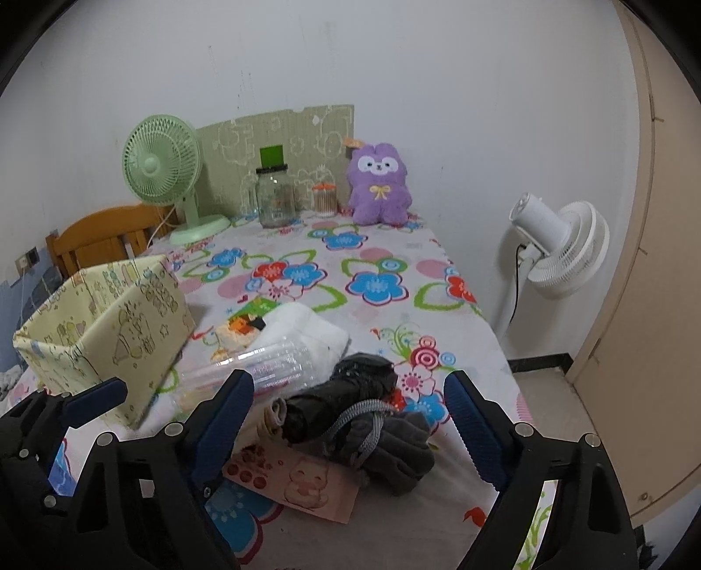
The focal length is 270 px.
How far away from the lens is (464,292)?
1.092 ft

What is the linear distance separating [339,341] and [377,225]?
38.6cm

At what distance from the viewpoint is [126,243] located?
28.64 inches

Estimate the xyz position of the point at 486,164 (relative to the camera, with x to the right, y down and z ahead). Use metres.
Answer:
(0.374, -0.370, 0.597)

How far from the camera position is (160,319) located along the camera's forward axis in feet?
0.716

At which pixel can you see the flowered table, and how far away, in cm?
[376,245], 46.5 cm

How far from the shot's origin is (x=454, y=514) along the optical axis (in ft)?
0.398

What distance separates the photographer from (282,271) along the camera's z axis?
40.0 centimetres

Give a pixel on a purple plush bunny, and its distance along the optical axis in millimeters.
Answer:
[378,184], 534 millimeters

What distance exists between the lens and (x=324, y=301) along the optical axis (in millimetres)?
326

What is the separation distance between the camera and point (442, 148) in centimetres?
58.8

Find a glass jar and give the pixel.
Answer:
(274, 197)

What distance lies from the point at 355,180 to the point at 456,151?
0.295 meters

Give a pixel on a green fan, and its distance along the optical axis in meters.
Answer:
(161, 171), 0.417 meters

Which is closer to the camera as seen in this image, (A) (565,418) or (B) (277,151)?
(B) (277,151)

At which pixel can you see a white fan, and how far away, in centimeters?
[565, 245], 48.1 centimeters

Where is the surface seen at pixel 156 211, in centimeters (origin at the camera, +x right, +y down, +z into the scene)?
(-58.8, -27.5, 64.3)

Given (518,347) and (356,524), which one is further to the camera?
(518,347)

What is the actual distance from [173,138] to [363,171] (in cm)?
42.2

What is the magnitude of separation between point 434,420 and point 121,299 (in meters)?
0.273

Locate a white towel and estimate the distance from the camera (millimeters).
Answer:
(306, 329), 239 millimeters

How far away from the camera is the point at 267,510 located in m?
0.129

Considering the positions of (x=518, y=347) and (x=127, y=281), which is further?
(x=518, y=347)
